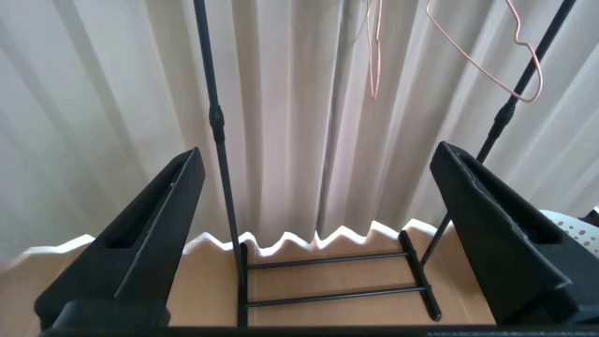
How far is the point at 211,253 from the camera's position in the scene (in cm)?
141.8

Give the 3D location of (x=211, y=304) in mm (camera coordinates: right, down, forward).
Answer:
(-346, 546, 1237)

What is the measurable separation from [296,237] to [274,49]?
2.982ft

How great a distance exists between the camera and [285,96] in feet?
3.084

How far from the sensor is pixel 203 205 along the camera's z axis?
1247 mm

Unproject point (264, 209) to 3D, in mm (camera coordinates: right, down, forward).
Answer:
(-129, 154, 1212)

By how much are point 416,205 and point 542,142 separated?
0.531 metres

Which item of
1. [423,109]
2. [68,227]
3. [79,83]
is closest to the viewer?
[79,83]

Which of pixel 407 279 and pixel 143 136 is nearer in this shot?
pixel 143 136

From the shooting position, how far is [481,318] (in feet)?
3.964

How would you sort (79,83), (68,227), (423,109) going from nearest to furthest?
(79,83) < (423,109) < (68,227)

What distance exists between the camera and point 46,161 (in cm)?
101.6

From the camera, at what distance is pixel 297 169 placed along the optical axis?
1.161 meters

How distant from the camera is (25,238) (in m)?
1.286

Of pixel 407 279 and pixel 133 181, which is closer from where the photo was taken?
pixel 133 181

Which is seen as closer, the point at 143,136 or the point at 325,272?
the point at 143,136

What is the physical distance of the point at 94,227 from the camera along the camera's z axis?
1293mm

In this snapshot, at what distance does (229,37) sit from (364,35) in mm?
353

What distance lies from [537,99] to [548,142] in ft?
0.825

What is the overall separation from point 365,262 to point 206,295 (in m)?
0.708

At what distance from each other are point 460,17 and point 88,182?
1.314 metres

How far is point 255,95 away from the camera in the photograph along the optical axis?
2.876ft

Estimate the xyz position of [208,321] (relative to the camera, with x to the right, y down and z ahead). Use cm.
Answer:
(-34.8, 59.2, 118.9)
